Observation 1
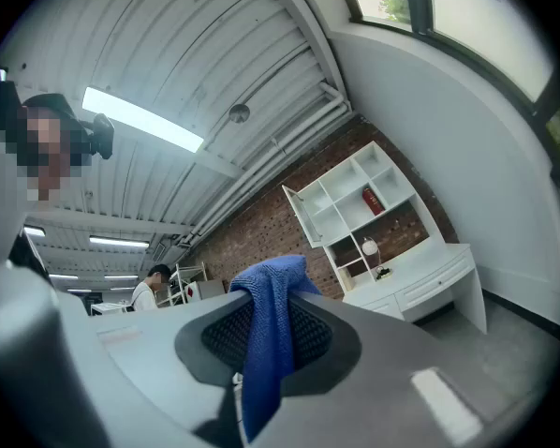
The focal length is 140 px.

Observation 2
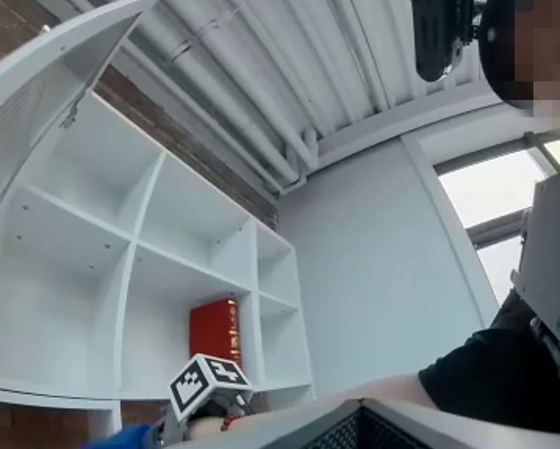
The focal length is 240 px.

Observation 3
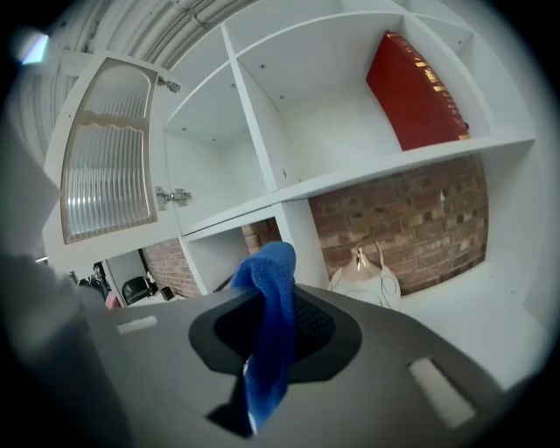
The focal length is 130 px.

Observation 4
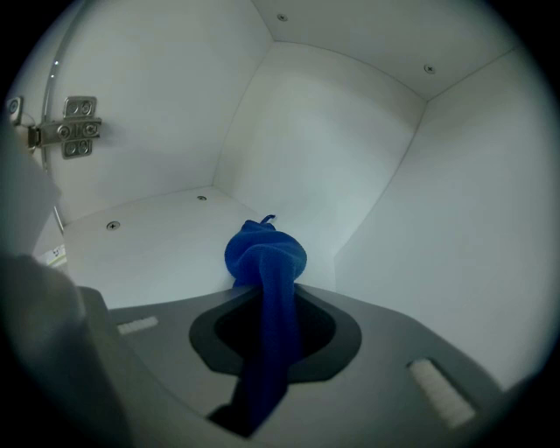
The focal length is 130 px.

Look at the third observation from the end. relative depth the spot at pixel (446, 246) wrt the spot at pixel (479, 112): -0.31 m
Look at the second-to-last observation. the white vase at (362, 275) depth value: 0.18 m
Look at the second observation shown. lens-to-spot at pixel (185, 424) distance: 0.23 m
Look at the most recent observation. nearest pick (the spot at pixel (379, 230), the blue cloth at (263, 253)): The blue cloth at (263, 253)
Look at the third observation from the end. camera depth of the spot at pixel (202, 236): 1.04 m
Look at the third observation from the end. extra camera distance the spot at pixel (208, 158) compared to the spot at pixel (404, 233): 0.27 m
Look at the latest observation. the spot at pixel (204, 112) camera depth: 0.14 m
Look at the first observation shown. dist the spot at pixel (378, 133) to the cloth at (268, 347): 2.18 m
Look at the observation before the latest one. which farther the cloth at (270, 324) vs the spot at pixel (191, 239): The spot at pixel (191, 239)
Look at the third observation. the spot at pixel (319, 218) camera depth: 0.46 m
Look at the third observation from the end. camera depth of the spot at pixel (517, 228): 1.02 m
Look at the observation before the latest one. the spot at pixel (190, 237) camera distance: 0.28 m
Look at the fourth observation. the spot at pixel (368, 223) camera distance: 0.17 m
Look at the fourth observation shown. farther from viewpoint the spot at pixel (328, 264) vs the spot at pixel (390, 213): The spot at pixel (328, 264)
